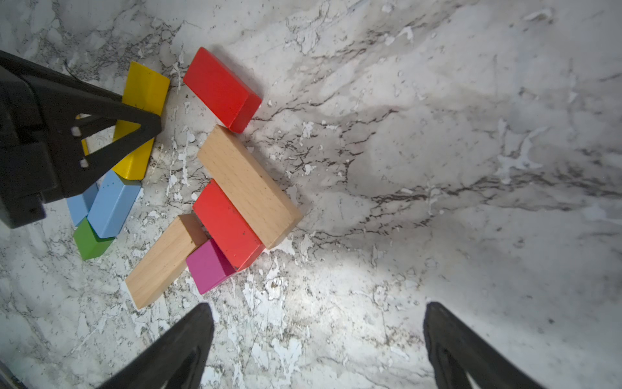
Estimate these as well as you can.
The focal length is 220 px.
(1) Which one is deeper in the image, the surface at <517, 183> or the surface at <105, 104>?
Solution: The surface at <105, 104>
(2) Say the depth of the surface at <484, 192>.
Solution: 117 mm
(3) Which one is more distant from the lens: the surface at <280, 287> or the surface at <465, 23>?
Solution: The surface at <280, 287>
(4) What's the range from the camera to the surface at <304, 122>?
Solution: 153 mm
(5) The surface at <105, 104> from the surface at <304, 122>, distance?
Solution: 129 mm
